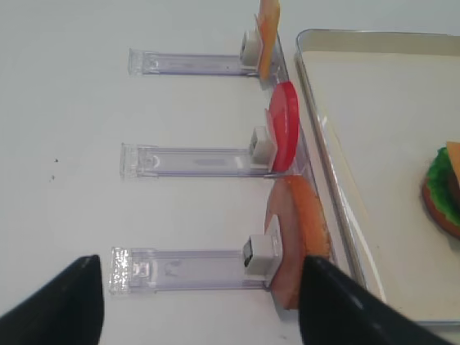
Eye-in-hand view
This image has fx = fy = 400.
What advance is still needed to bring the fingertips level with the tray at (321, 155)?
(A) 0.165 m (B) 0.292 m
(B) 0.292 m

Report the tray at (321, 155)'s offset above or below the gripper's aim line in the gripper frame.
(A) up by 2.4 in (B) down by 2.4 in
(B) down by 2.4 in

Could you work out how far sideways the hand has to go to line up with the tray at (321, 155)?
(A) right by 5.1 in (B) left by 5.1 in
(A) right by 5.1 in

